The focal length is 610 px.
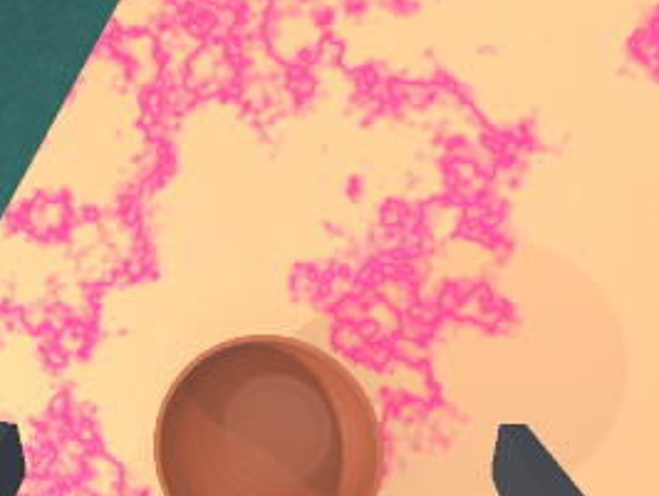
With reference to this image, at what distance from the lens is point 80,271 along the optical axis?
0.340m

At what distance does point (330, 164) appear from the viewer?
1.094ft

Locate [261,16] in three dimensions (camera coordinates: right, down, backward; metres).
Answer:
(-0.038, -0.127, -0.338)

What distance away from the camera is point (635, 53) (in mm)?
326

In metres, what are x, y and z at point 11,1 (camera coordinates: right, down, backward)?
(-0.565, -0.437, -1.049)

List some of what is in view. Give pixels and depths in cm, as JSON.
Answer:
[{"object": "bowl", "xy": [268, 452], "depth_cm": 32.7}]

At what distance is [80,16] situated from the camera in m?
1.040

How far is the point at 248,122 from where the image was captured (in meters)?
0.337

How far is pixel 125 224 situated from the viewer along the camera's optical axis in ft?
1.114

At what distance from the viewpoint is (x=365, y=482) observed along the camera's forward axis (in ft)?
0.975

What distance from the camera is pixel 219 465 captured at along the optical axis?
323 millimetres
